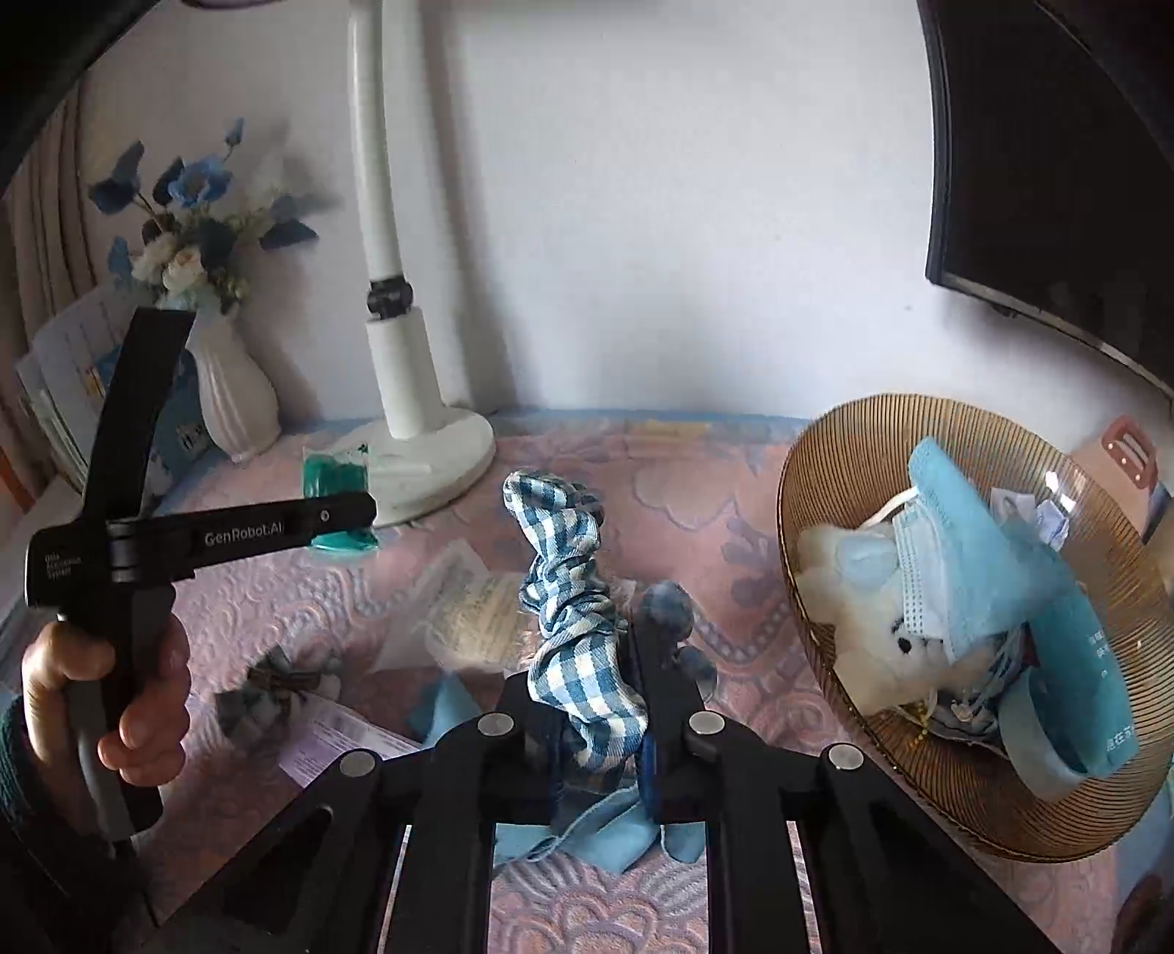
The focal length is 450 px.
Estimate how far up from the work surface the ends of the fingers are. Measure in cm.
approximately 7.2 centimeters

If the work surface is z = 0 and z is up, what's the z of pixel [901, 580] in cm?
approximately 6.3 centimeters

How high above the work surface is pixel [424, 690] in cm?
approximately 0.0 centimeters

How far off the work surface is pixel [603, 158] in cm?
approximately 20.2 centimeters

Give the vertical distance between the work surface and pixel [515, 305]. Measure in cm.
approximately 8.6 centimeters

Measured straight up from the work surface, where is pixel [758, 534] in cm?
approximately 0.0 centimeters

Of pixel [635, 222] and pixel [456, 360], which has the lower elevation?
pixel [456, 360]

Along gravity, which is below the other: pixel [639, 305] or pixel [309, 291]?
pixel [639, 305]

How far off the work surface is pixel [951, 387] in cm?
approximately 3.7 centimeters

